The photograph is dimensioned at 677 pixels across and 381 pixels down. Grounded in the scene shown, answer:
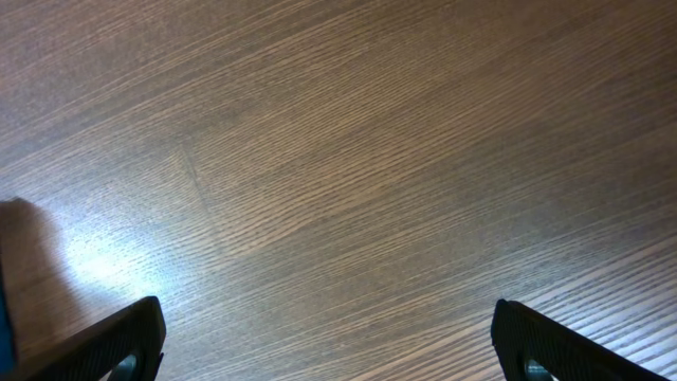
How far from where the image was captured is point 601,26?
0.253m

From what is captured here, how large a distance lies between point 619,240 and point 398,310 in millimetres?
170

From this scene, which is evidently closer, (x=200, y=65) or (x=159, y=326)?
(x=159, y=326)

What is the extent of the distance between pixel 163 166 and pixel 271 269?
0.118m

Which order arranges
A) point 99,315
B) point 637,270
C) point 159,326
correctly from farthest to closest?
1. point 99,315
2. point 637,270
3. point 159,326

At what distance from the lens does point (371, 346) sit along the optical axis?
25.9 centimetres

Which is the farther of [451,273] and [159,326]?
[451,273]

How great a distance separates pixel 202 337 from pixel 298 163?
0.156m

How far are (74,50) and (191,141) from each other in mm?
125

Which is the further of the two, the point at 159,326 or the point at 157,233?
the point at 157,233

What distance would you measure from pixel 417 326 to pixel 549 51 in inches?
9.02

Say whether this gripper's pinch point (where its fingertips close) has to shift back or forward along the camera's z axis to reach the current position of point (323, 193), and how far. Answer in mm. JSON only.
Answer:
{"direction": "forward", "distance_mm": 169}

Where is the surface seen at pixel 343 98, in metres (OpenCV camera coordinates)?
(0.006, -0.069, 0.263)

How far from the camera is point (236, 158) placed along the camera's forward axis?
0.879 ft

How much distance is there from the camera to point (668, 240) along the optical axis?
0.248 meters

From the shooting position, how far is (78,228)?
0.902 ft

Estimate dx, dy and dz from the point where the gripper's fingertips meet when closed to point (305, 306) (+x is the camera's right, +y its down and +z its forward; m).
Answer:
(-0.023, 0.055, 0.168)

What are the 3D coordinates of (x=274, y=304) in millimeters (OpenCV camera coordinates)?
(-47, 89, 264)

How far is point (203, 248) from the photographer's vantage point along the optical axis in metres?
0.268

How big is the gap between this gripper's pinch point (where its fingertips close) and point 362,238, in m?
0.168

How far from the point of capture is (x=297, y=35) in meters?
0.266

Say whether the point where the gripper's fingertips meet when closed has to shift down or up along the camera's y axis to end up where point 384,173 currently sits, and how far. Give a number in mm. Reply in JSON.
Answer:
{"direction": "up", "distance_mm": 47}

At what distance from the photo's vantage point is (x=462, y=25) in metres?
0.259

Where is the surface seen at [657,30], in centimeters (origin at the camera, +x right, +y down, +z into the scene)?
(23.7, -11.7, 25.1)

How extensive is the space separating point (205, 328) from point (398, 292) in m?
0.153

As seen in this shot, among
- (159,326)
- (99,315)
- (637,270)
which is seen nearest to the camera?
(159,326)

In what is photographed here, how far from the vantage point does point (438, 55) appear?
26.0 cm
